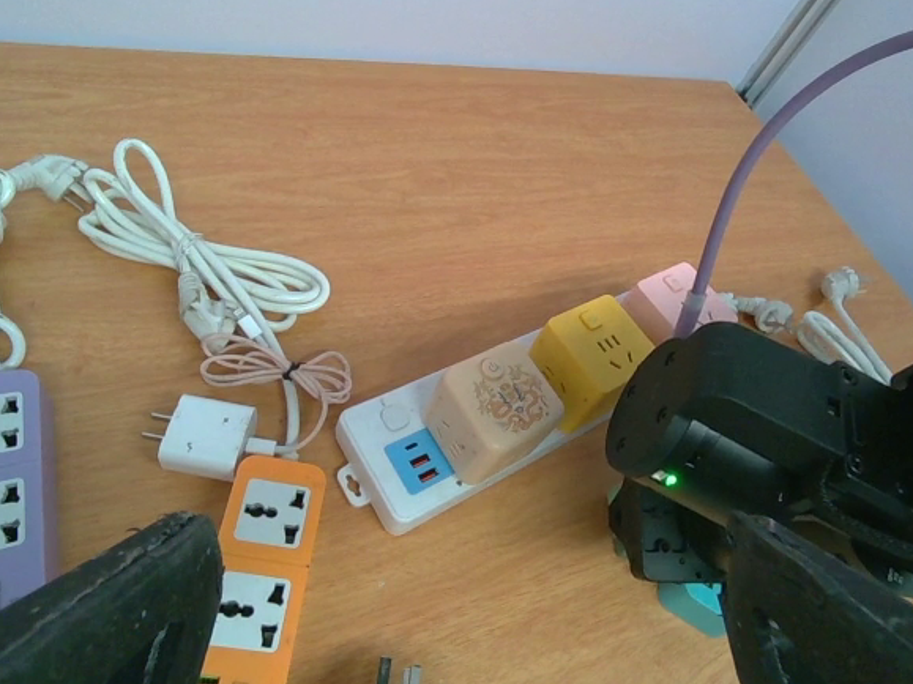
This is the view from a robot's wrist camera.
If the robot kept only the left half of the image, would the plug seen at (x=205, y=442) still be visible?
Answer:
yes
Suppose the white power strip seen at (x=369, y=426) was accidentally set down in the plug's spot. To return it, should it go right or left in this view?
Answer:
right
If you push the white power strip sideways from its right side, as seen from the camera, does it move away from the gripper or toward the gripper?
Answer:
away from the gripper
